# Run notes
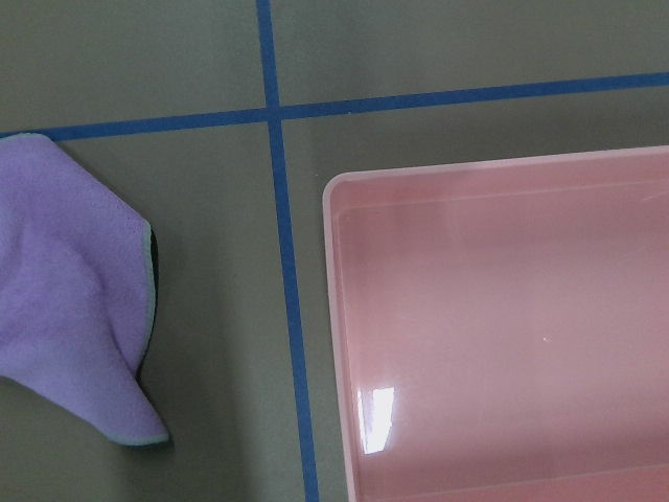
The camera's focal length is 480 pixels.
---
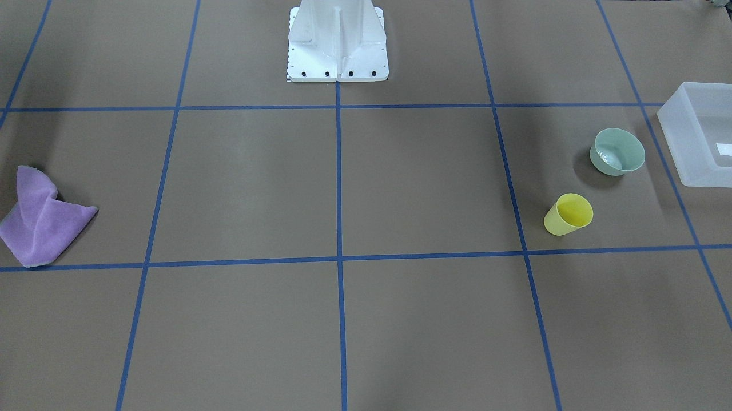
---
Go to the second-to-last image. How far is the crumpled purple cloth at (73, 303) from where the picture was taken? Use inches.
Roughly 13.2 inches from the viewpoint.
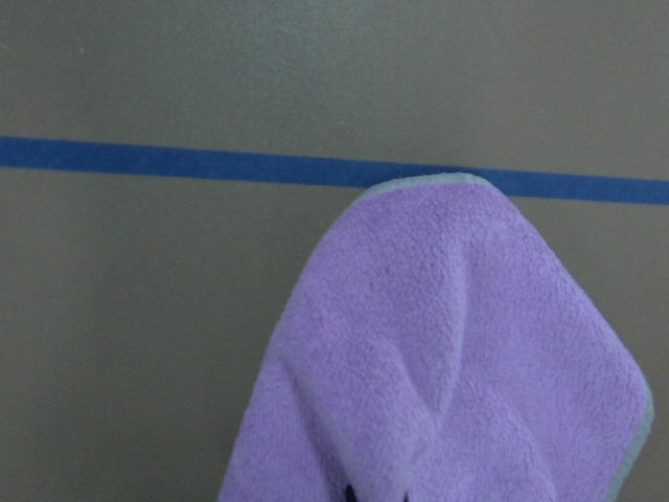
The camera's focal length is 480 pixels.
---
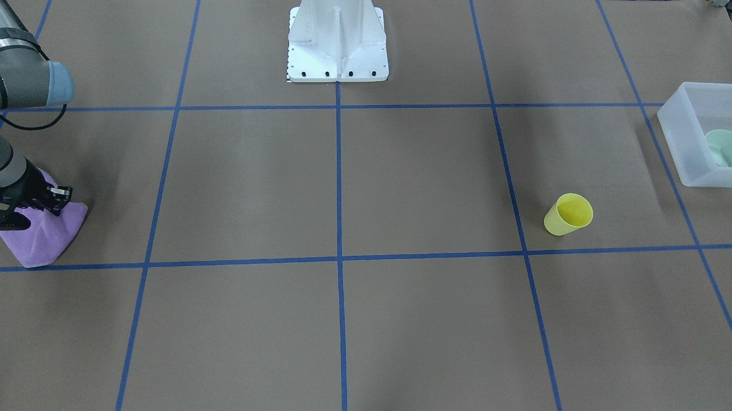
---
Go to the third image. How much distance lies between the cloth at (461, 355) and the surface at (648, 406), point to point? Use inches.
Best guess: 3.2 inches.
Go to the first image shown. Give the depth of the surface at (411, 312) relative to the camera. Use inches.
Depth: 14.4 inches.
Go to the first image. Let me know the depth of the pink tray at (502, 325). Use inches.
The camera is 14.4 inches from the pink tray at (502, 325).
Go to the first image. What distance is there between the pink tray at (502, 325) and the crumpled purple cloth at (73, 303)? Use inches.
Around 12.2 inches.
